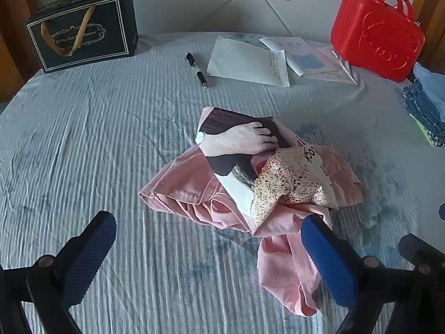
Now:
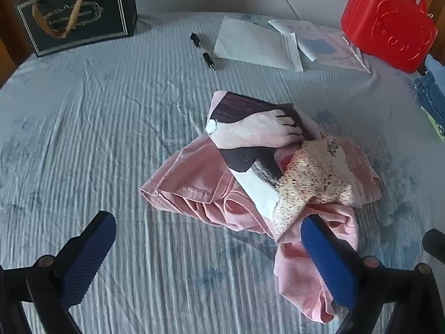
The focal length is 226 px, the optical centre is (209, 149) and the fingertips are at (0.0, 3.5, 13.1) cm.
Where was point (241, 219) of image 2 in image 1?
[225, 217]
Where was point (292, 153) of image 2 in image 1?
[266, 159]
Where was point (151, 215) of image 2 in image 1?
[148, 215]
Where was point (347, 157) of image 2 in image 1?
[326, 163]
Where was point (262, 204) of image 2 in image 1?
[241, 203]
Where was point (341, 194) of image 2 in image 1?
[313, 195]
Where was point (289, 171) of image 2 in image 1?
[263, 174]
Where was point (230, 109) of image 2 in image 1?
[216, 122]
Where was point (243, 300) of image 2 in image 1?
[229, 292]
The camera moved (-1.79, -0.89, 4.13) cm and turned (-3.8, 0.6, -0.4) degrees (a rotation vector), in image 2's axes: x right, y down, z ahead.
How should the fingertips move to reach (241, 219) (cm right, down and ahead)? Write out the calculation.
In image 1: (225, 217)
Lens distortion: small
With the camera's turn undone = (225, 217) rotated by (3.8, -0.6, 0.4) degrees = (222, 201)
Parallax in x = 222 - 241 = -19 px
Pixels from centre = 222 - 209 = 13 px
Depth = (focal length * move right - pixels from centre * move ahead) / parallax = (226 * (-1.79) - 13 * 4.13) / (-19) = (-404.54 - 53.69) / (-19) = -458.23 / (-19) = 24.1 cm
Right of the camera ~ 3.6 cm
Down from the camera ~ 7.9 cm
From the fingertips = (right, down, depth) - fingertips = (3.6, 7.9, 24.1) - (0.0, 3.5, 13.1) = (3.6, 4.4, 11.0) cm
Would the fingertips close on that exact spot? no
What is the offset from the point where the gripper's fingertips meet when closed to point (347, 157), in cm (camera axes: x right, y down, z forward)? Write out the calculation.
In image 1: (326, 163)
Lens distortion: too large to triangulate
Estimated depth ~ 28.2 cm
Right of the camera ~ 20.0 cm
Down from the camera ~ 1.2 cm
From the fingertips = (right, down, depth) - fingertips = (20.0, 1.2, 28.2) - (0.0, 3.5, 13.1) = (20.0, -2.3, 15.1) cm
Would the fingertips close on that exact spot? no
